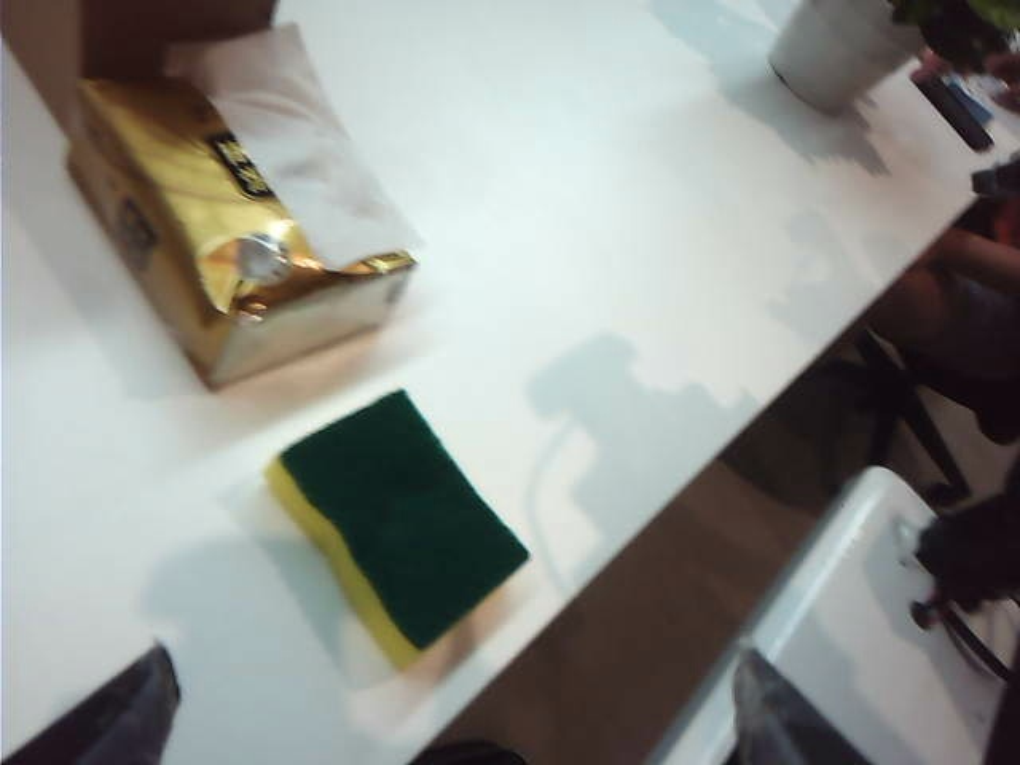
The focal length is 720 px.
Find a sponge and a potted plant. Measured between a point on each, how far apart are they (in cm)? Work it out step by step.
Sponge: at (416, 549), depth ≈ 30.6 cm
Potted plant: at (837, 47), depth ≈ 79.7 cm
Difference in the image plane ≈ 58.7 cm
Depth difference = 79.7 - 30.6 = 49.1 cm
Straight-line distance = sqrt(difference in the image plane^2 + depth difference^2) = sqrt(58.7^2 + 49.1^2) = 76.5 cm
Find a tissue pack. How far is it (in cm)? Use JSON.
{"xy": [214, 247], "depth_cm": 30.1}
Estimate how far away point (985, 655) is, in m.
0.48
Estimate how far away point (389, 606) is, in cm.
29.0
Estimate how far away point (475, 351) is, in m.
0.42
